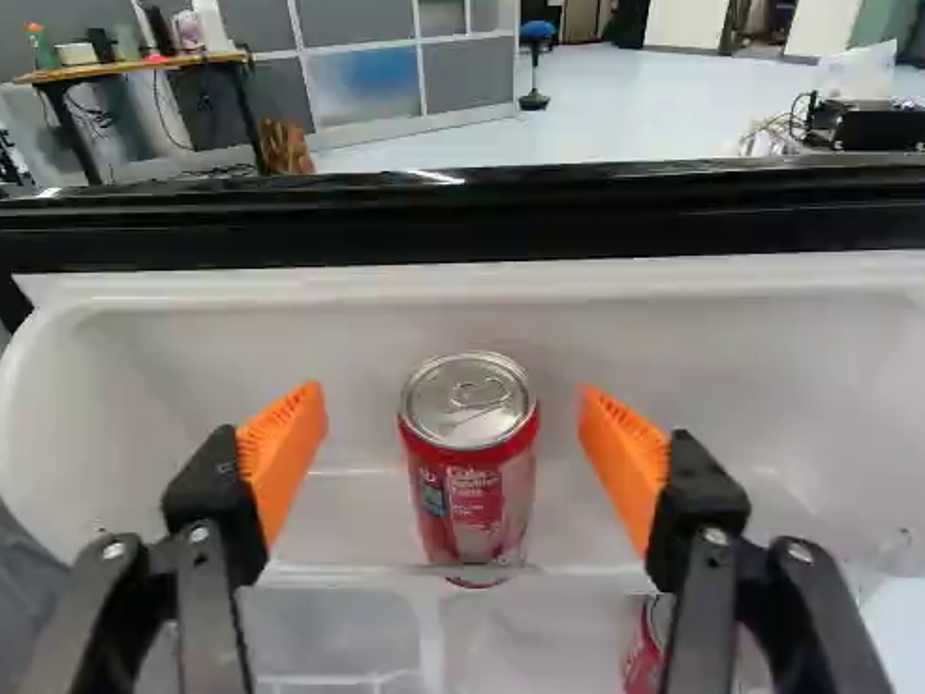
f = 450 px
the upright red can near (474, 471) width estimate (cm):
4.9
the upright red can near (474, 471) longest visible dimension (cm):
9.3
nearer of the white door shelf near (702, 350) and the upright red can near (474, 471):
upright red can
